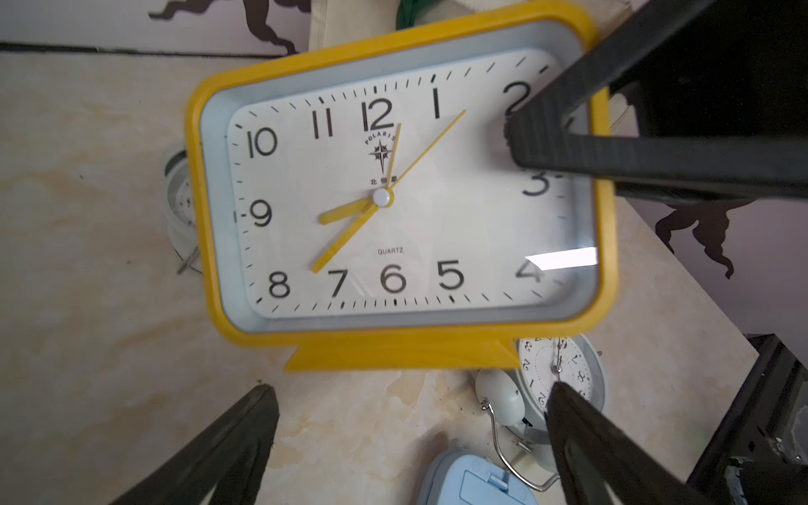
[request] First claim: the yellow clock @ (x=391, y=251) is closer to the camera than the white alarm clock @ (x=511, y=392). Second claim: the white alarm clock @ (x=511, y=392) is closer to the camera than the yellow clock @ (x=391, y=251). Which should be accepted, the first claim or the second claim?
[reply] the first claim
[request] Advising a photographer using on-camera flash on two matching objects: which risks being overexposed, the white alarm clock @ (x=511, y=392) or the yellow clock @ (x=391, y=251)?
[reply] the yellow clock
